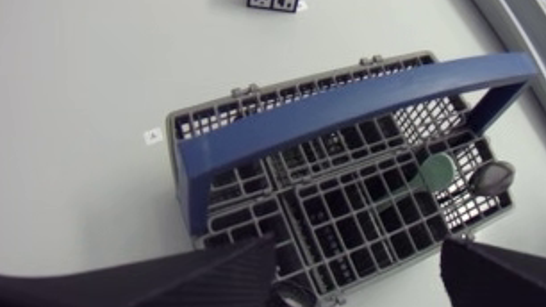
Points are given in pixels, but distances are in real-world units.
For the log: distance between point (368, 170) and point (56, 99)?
33.7 centimeters
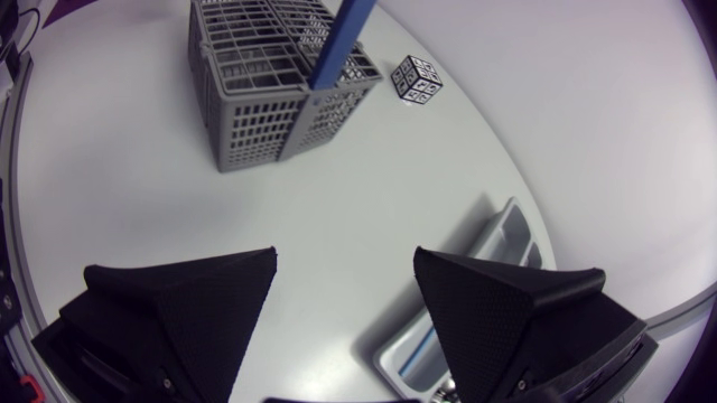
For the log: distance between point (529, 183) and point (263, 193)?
66.1 centimeters
